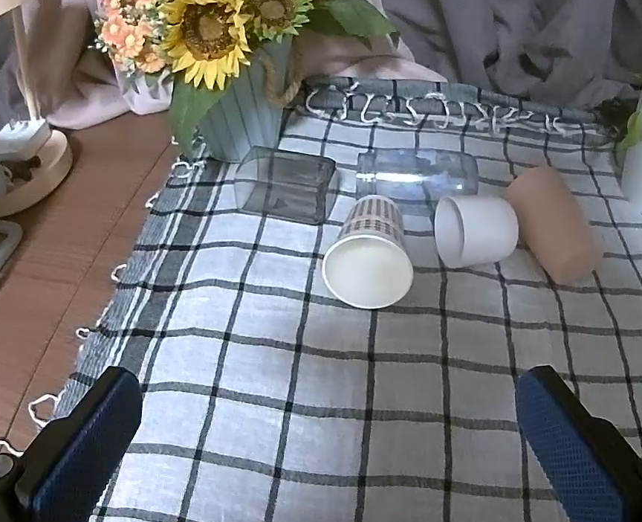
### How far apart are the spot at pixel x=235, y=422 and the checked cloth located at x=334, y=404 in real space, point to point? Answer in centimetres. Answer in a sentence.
The spot at pixel x=235, y=422 and the checked cloth located at x=334, y=404 sit about 7.5 cm from each other.

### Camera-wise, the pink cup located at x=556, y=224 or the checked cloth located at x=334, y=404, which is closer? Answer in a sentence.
Between the checked cloth located at x=334, y=404 and the pink cup located at x=556, y=224, the nearer to the camera turns out to be the checked cloth.

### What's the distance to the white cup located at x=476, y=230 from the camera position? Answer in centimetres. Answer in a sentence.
The image puts the white cup located at x=476, y=230 at a depth of 38.5 cm.

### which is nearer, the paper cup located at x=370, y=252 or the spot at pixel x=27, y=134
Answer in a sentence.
Looking at the paper cup located at x=370, y=252 and the spot at pixel x=27, y=134, the camera sits closer to the paper cup located at x=370, y=252.

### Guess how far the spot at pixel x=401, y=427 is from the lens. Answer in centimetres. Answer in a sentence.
The spot at pixel x=401, y=427 has a depth from the camera of 31.9 cm.

